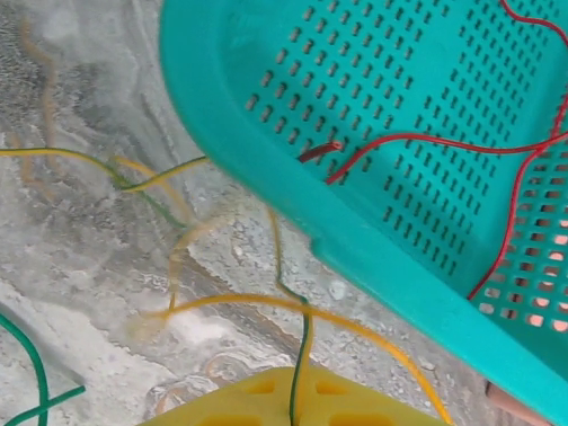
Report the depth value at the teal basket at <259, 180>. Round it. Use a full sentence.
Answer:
The camera's distance to the teal basket at <259, 180> comes out to 0.10 m.
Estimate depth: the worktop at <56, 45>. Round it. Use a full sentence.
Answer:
The distance between the lens and the worktop at <56, 45> is 0.18 m.
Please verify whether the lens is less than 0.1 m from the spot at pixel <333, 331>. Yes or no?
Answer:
No
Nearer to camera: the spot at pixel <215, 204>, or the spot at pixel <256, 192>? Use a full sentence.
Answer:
Comparing the spot at pixel <215, 204> with the spot at pixel <256, 192>, the nearer to the camera is the spot at pixel <256, 192>.
